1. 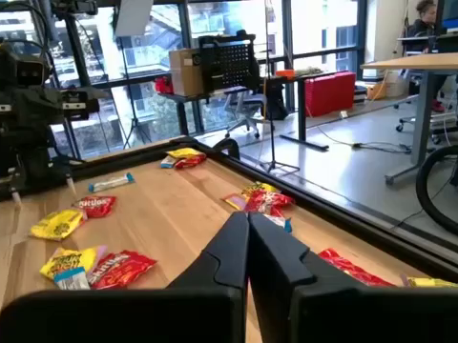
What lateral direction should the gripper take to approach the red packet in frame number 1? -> right
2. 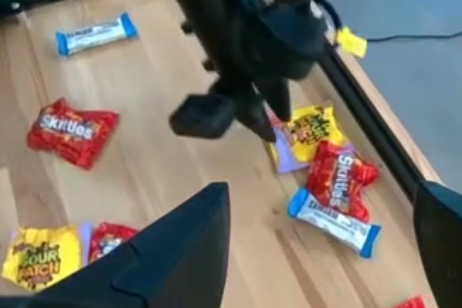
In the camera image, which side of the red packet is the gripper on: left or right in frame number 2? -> right
